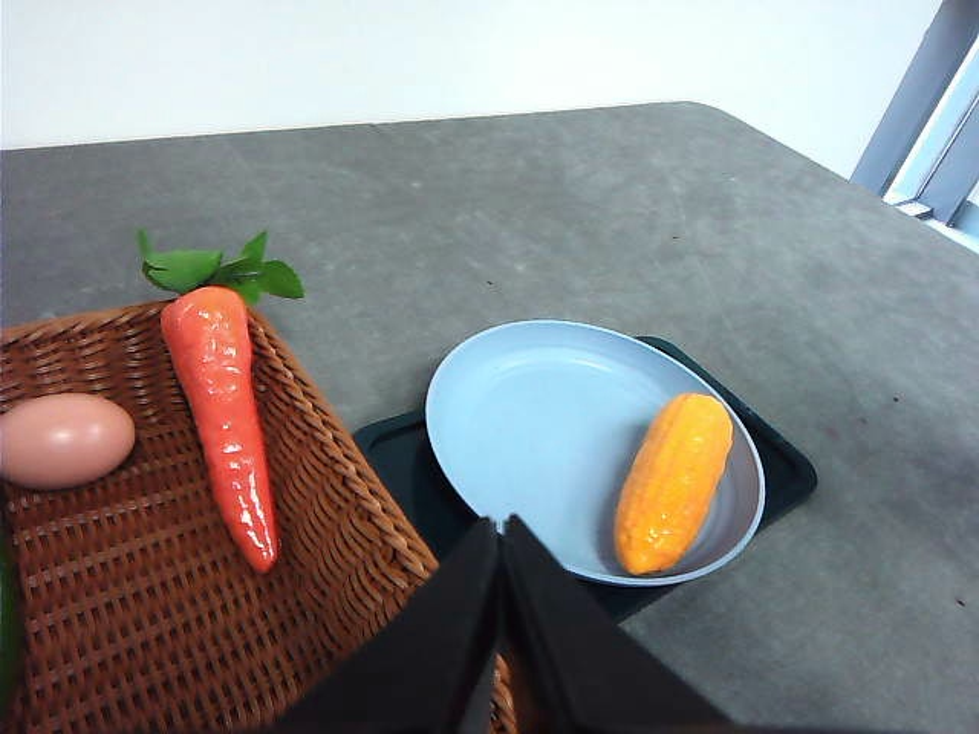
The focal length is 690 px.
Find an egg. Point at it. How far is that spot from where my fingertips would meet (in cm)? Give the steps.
Where the fingertips would meet: at (506, 534), depth: about 12.3 cm
Egg: at (61, 441), depth: about 30.7 cm
Ahead = object depth - fingertip depth = 30.7 - 12.3 = 18.4 cm
Right of the fingertips: about -19.4 cm
Down from the fingertips: about 0.3 cm
Total distance = sqrt(ahead^2 + right^2 + down^2) = sqrt(18.4^2 + (-19.4)^2 + 0.3^2) = 26.7 cm
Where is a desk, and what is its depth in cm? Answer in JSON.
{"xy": [612, 201], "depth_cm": 72.5}
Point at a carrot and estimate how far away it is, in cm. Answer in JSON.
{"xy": [222, 415], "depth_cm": 32.3}
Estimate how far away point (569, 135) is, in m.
0.843
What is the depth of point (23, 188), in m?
0.524
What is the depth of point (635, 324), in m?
0.558
